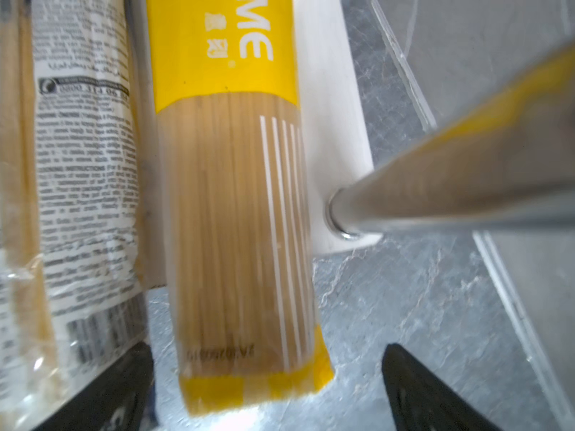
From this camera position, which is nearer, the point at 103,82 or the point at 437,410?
the point at 437,410

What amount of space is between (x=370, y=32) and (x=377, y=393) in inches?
11.83

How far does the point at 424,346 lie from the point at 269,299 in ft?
0.61

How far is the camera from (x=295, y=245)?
0.353ft

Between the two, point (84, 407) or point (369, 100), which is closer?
point (84, 407)

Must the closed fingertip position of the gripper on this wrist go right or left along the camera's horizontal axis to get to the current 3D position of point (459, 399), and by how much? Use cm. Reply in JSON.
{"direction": "right", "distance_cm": 5.5}

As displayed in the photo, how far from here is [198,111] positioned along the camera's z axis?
0.342ft

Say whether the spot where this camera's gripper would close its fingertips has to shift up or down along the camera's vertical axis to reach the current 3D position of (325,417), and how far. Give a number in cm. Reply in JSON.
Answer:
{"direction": "down", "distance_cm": 10.2}

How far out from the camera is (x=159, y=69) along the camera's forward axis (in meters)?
0.11

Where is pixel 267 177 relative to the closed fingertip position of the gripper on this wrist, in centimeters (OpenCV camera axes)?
(-0.1, -6.6, 1.0)

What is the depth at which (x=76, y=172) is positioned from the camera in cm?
9.5

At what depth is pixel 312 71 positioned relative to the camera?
0.494 ft

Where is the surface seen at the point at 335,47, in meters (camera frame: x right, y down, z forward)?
(0.029, -0.099, 0.155)

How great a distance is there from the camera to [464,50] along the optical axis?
0.23m

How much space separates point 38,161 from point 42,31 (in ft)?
0.18

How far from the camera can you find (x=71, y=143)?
95 mm

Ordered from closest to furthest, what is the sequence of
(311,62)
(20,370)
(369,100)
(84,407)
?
(84,407) < (20,370) < (311,62) < (369,100)

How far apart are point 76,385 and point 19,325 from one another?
0.102 ft

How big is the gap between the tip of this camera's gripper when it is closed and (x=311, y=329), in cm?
2.3

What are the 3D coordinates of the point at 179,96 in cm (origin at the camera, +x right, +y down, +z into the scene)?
(-4.9, -5.0, 10.5)

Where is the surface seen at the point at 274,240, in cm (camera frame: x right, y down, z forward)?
(-0.6, 1.0, 10.2)

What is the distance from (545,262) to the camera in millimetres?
232

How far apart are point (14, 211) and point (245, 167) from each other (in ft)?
0.30

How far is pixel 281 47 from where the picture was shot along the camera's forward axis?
119 millimetres

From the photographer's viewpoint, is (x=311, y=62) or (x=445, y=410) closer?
(x=445, y=410)

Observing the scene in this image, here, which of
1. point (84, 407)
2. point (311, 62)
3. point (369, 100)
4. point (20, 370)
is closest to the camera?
point (84, 407)
